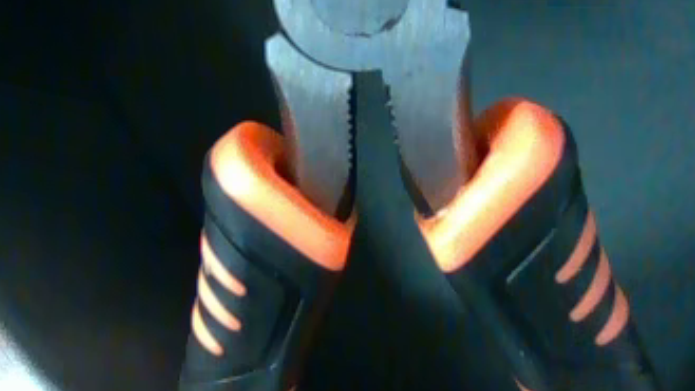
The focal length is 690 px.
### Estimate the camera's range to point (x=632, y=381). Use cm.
Approx. 7.4 cm

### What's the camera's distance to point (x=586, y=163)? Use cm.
Approx. 16.9 cm

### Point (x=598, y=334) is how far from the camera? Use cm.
Approx. 7.2 cm

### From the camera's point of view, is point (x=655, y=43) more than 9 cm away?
Yes

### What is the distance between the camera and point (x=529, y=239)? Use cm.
Approx. 6.8 cm

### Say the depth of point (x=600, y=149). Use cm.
Approx. 16.8 cm

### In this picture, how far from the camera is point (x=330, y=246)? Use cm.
Approx. 7.0 cm

